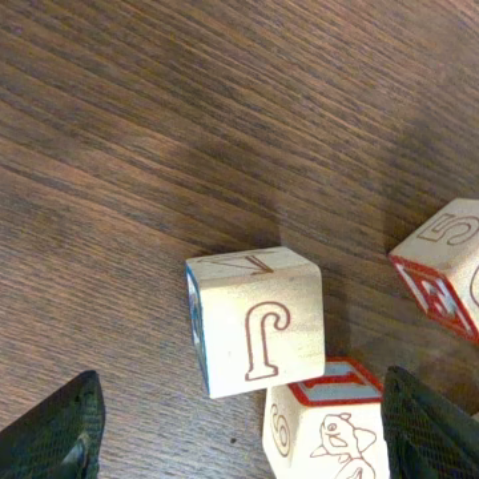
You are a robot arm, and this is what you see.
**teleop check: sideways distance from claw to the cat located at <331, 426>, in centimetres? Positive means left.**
-2.6

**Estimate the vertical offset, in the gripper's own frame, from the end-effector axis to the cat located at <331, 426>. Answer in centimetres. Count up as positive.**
-3.2

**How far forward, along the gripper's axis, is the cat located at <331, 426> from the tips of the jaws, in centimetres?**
1.8

